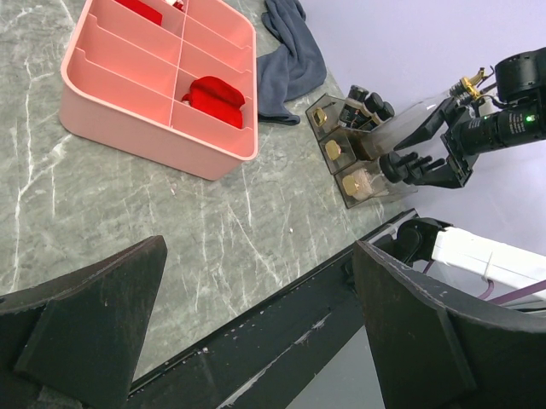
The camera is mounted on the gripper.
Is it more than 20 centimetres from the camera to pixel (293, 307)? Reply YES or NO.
YES
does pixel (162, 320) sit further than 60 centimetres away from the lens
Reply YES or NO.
NO
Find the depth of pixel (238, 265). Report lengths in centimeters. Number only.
46.1
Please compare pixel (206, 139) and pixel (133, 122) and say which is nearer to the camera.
pixel (133, 122)
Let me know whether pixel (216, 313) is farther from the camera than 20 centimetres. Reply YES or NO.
YES
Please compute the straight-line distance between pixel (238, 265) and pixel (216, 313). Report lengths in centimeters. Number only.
7.4
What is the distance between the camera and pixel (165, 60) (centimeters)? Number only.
48.3
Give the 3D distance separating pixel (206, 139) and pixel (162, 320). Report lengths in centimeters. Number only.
25.3
